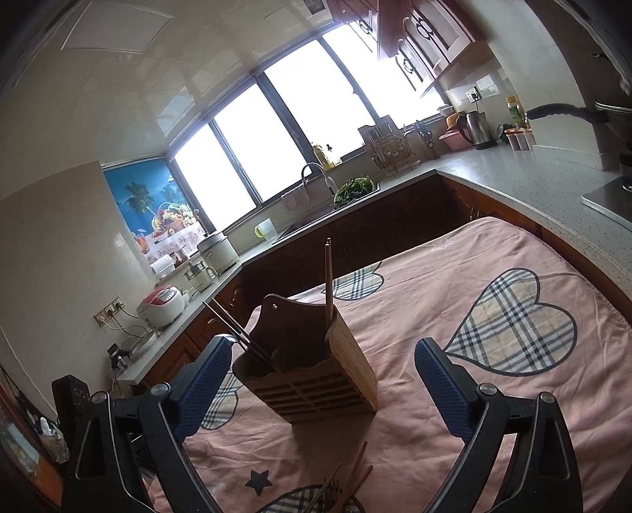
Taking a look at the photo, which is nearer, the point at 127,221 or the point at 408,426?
the point at 408,426

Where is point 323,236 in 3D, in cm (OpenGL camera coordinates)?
(1.3, 20.7, -148.5)

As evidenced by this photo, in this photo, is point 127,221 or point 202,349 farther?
point 127,221

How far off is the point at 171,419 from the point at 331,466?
258 millimetres

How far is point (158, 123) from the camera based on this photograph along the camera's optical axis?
151.0cm

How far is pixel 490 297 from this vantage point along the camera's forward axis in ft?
1.05

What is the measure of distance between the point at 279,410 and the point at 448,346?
0.26 metres

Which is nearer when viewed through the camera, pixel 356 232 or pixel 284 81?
pixel 356 232

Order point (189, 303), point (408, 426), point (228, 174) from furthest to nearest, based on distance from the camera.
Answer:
point (228, 174)
point (189, 303)
point (408, 426)

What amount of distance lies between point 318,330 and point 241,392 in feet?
0.93

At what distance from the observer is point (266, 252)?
1623mm

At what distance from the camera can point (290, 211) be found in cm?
202.6

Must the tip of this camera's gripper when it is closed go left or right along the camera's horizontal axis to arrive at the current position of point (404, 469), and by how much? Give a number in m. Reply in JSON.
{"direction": "right", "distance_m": 0.086}

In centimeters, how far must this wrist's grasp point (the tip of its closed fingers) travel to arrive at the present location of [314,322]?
17.3

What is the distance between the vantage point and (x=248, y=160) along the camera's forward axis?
211.5 cm

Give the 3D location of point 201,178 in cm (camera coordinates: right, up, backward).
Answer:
(-130.7, 100.1, -228.7)

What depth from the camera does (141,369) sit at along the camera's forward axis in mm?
804

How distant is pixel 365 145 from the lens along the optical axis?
1.53 m

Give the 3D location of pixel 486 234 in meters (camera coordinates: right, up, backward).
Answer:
(0.378, 0.082, -0.460)

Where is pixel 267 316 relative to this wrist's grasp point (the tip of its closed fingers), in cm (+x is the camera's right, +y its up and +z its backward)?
(-7.2, -2.3, -18.3)

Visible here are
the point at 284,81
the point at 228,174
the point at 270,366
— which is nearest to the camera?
the point at 270,366

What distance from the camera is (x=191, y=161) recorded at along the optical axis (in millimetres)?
2205

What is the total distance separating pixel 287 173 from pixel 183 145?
127.5 cm

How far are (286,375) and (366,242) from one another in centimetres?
125.6

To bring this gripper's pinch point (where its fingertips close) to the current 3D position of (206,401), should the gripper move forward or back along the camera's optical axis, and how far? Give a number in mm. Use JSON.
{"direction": "back", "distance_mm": 48}

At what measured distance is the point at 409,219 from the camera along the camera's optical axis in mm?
1315

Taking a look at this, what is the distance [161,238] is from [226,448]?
211.2 centimetres
